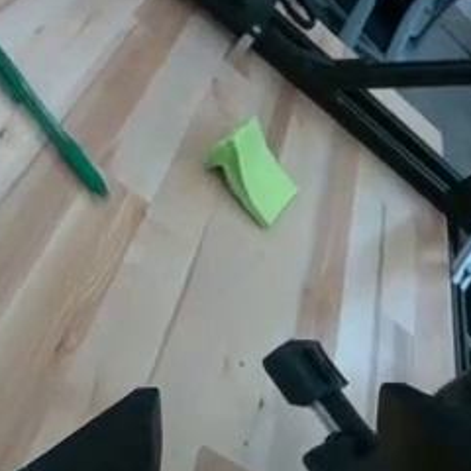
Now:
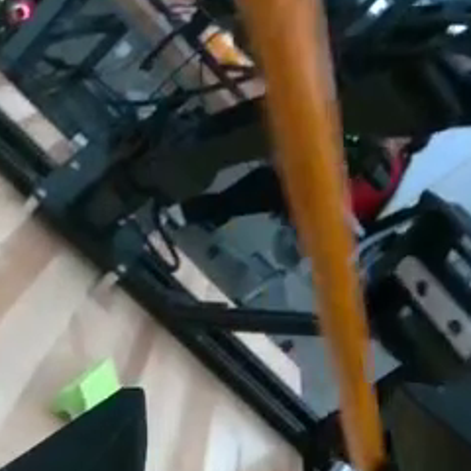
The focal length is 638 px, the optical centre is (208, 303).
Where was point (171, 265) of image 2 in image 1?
[306, 22]
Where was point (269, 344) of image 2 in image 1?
[408, 104]
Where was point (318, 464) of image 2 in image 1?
[463, 223]
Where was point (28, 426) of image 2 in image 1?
[187, 179]
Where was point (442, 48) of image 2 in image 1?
out of view
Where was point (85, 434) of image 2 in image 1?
on the gripper
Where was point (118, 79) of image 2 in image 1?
out of view
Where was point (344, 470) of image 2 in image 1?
out of view
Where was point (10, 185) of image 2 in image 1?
out of view
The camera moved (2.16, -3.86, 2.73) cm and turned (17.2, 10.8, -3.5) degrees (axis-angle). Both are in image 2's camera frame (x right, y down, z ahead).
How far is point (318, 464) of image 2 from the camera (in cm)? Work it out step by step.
Same point in image 1: (463, 223)
Lens distortion: small
Without the rotation = (463, 223) rotated by (-17.2, -10.8, 3.5) degrees = (332, 427)
Parallax in y = 427 - 464 = -37 px
Pixels from centre = 427 - 303 = 124 px
Depth = (focal length · move down - pixels from centre · move ahead) / parallax = (638 · (-3.86) - 124 · 2.73) / (-37) = (-2462.68 - 338.52) / (-37) = -2801.2 / (-37) = 75.7 cm
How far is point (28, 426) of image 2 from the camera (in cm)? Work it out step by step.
Same point in image 1: (187, 179)
Lens distortion: small
Without the rotation = (187, 179) rotated by (-17.2, -10.8, 3.5) degrees = (67, 367)
Parallax in y = 367 - 426 = -59 px
Pixels from centre = 367 - 303 = 64 px
Depth = (focal length · move down - pixels from centre · move ahead) / parallax = (638 · (-3.86) - 64 · 2.73) / (-59) = (-2462.68 - 174.72) / (-59) = -2637.4 / (-59) = 44.7 cm
